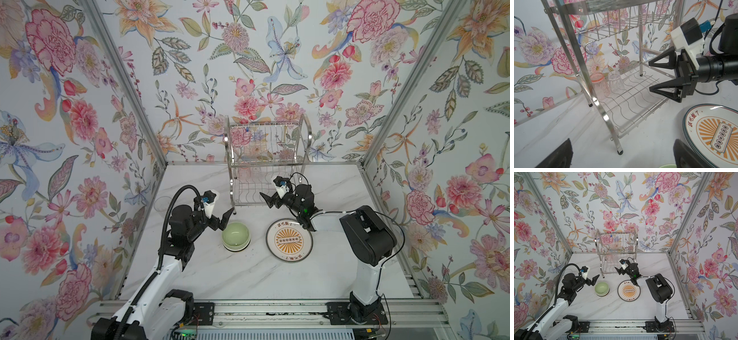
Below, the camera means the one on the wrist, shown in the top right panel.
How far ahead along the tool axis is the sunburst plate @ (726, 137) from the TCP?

Roughly 13.0 centimeters

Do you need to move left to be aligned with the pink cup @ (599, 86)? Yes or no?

Yes

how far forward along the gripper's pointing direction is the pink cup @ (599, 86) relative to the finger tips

Roughly 27.8 centimeters

